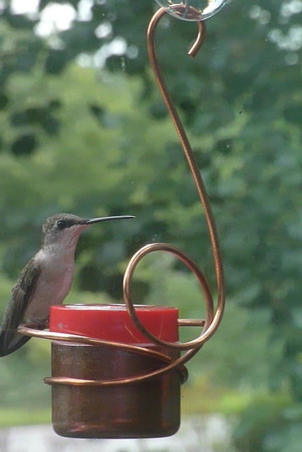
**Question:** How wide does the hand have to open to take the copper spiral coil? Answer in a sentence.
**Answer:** It's about 8.0 cm across.

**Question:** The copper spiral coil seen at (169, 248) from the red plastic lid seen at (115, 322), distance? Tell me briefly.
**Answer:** Just about 3.5 cm.

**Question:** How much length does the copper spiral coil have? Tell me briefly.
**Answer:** Best guess, 14.2 cm.

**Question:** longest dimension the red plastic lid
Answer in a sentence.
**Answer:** I'd say 4.7 cm.

